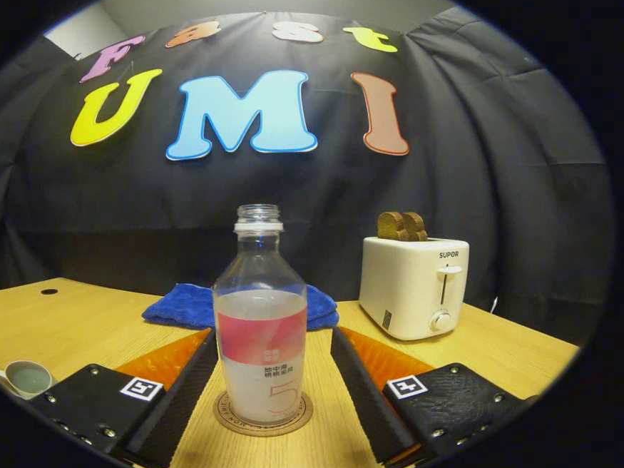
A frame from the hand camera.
distance camera the surface at (271,169)
Report lengths in cm.
45.0
Say whether the surface at (384,227) is located less than 60cm from the camera that shot this. (yes/no)
Yes.
Pick the farther one: the surface at (244,238) or the surface at (420,301).
surface at (420,301)
Along the viewing direction, how far away is the surface at (197,187)? Report lengths in cm.
42.1
closer one? the surface at (384,140) / the surface at (168,294)
surface at (168,294)
